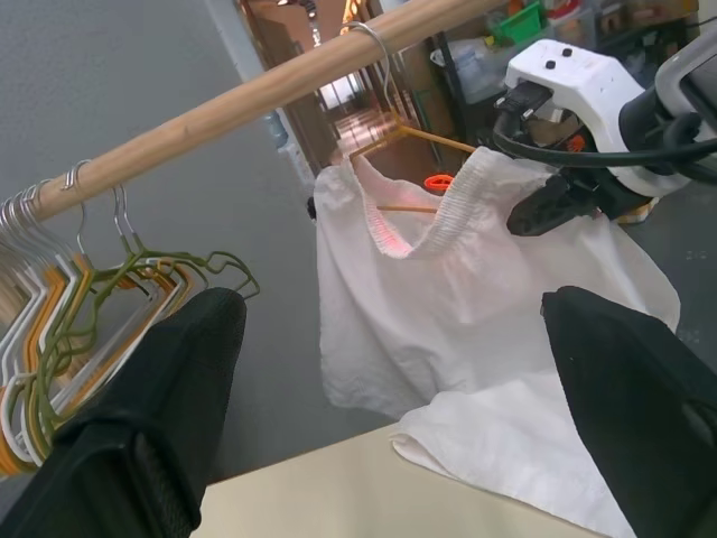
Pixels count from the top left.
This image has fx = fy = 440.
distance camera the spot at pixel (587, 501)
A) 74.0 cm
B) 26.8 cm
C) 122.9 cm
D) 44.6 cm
B)
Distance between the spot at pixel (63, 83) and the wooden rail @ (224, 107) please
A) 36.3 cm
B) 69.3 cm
A)
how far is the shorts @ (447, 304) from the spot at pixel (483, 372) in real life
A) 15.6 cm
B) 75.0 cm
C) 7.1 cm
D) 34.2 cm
C)
